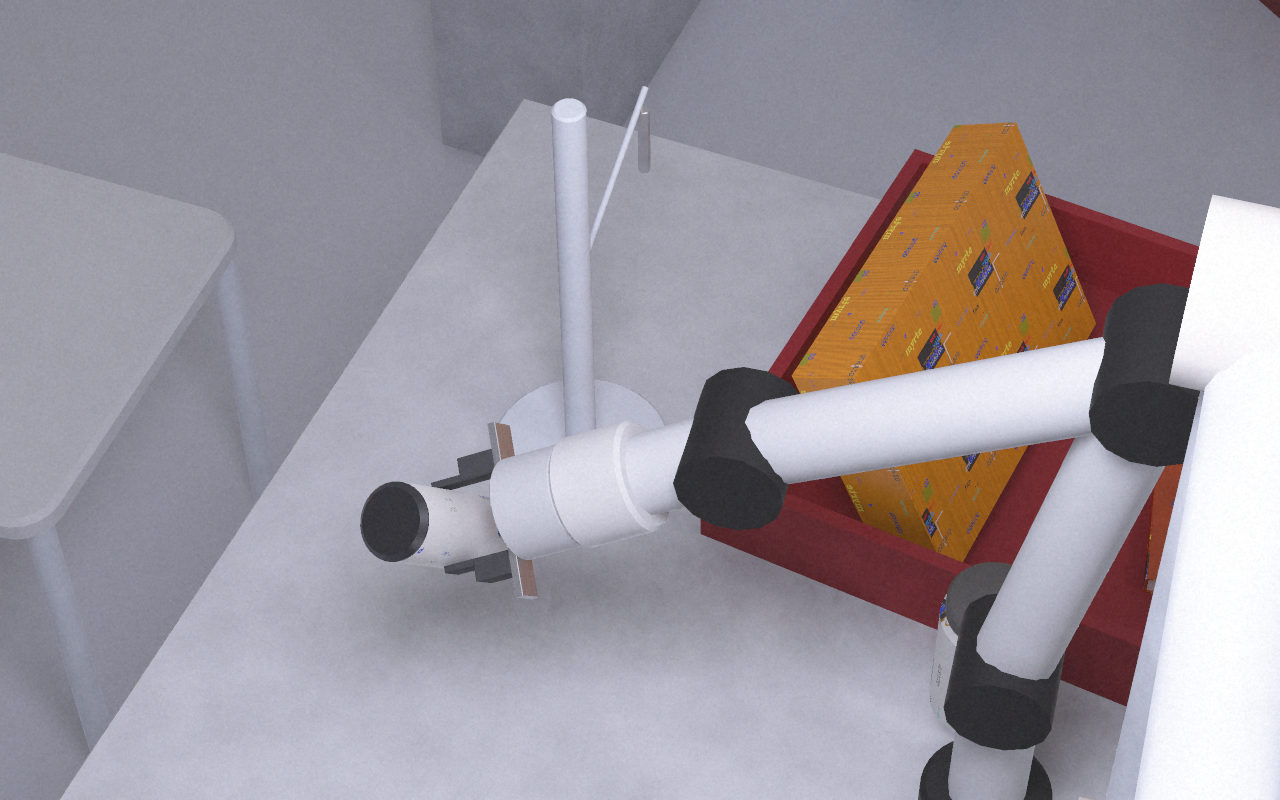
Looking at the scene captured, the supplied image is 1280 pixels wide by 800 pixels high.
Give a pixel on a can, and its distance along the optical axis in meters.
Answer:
(428, 525), 1.704 meters

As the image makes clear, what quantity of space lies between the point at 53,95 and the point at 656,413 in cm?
163.3

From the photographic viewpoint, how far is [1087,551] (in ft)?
5.188

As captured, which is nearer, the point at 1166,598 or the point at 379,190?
the point at 1166,598

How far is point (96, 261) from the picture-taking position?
2623 mm

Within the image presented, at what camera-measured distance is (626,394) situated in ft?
6.937

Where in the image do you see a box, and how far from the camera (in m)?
(948, 307), 1.958 m

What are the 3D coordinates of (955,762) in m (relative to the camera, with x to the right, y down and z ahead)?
(0.217, 0.250, 1.804)

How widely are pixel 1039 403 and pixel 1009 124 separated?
569mm

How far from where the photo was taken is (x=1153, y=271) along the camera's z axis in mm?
2161

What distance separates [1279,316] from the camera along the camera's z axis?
1245 mm

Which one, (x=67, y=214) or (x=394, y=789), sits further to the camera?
(x=67, y=214)

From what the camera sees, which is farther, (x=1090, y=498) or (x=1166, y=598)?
(x=1090, y=498)

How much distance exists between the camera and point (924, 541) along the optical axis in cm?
195.1

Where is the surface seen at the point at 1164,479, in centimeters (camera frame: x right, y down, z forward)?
(41.0, 6.2, 204.4)

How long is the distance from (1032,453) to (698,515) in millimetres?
494

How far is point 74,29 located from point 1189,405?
7.930ft

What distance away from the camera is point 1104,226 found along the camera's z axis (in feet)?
7.063

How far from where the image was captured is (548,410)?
2104mm
